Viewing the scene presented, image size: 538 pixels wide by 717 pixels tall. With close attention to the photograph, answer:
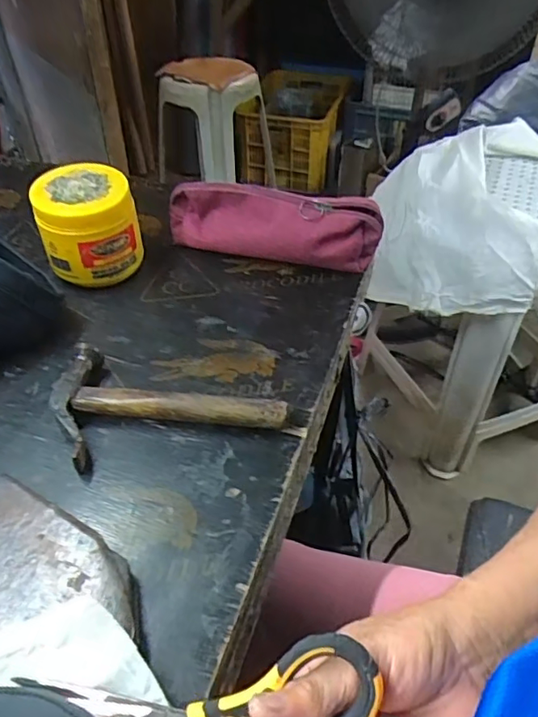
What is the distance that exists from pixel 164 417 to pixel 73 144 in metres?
1.65

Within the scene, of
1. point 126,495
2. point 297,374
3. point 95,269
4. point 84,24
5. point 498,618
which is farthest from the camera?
point 84,24

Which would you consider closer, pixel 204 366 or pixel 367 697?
pixel 367 697

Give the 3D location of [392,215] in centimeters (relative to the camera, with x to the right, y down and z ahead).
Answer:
(23.1, -26.5, 103.5)

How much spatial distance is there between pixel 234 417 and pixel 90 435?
115 mm

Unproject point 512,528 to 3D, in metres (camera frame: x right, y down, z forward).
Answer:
(0.271, 0.189, 0.618)

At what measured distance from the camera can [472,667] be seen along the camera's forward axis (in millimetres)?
273

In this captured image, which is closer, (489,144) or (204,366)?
(204,366)

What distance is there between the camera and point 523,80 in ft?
4.51

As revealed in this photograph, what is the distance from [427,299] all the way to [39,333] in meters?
0.71

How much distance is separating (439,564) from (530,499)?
0.28 m

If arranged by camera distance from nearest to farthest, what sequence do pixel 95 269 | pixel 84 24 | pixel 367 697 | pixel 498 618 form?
1. pixel 367 697
2. pixel 498 618
3. pixel 95 269
4. pixel 84 24

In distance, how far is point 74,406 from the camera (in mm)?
436

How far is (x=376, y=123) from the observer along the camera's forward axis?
6.976 ft

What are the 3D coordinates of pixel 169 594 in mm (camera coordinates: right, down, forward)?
(-62, 148, 348)

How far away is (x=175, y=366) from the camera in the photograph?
492 mm

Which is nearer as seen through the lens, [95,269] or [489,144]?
[95,269]

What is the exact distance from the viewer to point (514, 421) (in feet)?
3.89

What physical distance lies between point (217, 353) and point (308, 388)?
9.3 centimetres

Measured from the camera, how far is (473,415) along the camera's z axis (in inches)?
45.61

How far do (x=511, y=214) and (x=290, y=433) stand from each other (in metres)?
0.72

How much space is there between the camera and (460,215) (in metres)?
0.99

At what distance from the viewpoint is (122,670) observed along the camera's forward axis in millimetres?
292
